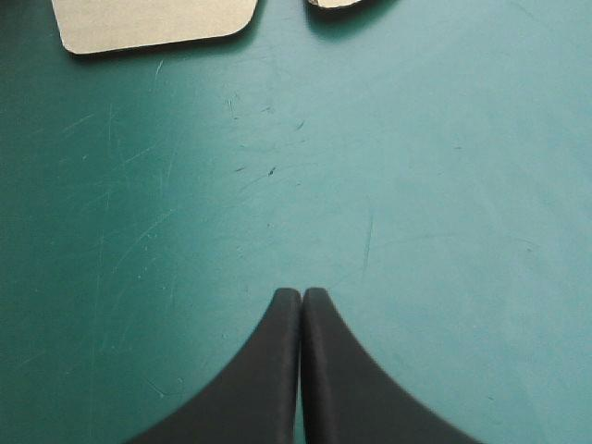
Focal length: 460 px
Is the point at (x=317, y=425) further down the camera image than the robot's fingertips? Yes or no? Yes.
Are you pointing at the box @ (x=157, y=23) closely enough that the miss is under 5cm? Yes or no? No.
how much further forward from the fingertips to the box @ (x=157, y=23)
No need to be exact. 0.21m from the fingertips.
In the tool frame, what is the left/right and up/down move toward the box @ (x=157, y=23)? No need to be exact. It's 0.09m left and 0.08m up in the gripper's frame.
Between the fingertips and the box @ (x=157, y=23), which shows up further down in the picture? The fingertips are further down in the picture.
